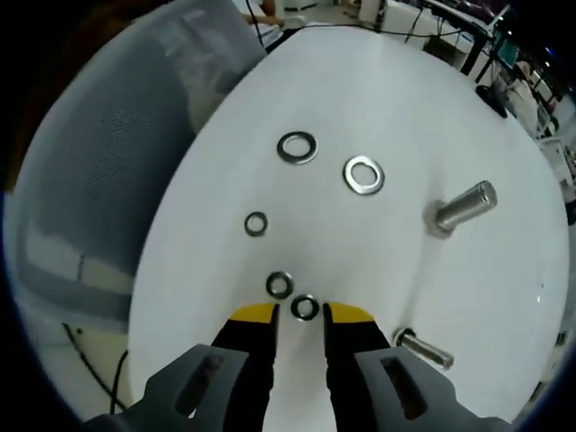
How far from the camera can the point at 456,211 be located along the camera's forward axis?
9.8cm

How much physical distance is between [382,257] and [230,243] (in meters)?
0.116

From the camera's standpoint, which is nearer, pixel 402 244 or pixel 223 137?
pixel 402 244

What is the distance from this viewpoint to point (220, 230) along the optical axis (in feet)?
0.477

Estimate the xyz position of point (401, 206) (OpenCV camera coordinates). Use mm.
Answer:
(93, -8, 138)

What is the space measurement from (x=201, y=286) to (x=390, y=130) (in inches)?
8.86

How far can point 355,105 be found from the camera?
0.571 feet

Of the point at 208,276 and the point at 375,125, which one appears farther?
the point at 375,125

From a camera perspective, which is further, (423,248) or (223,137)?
(223,137)

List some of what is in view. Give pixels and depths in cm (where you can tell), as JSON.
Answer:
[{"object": "grey chair", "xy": [108, 153]}, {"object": "small washer", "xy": [306, 309], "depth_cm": 12.3}]

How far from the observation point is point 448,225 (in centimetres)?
11.1

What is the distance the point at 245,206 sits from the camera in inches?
5.87

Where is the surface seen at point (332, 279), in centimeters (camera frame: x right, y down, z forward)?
(3.1, 4.5, 12.7)

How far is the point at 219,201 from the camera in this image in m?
0.153

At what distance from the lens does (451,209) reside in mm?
103

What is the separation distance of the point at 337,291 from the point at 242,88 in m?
0.246

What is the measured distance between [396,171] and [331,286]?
0.113 meters

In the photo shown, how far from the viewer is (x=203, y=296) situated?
131mm
